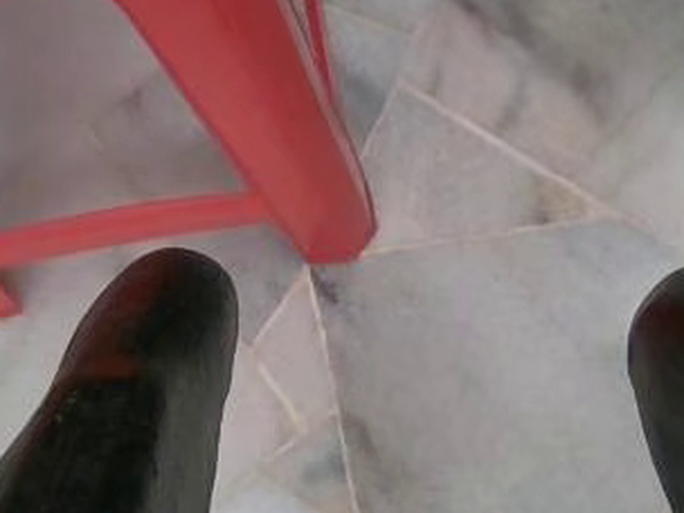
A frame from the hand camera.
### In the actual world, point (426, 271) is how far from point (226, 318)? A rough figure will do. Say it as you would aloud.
six hundred eleven millimetres

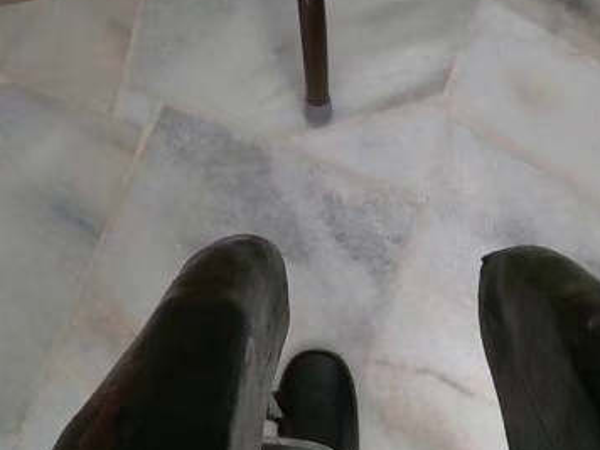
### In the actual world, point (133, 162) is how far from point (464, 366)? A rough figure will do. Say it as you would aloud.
three hundred sixty-nine millimetres

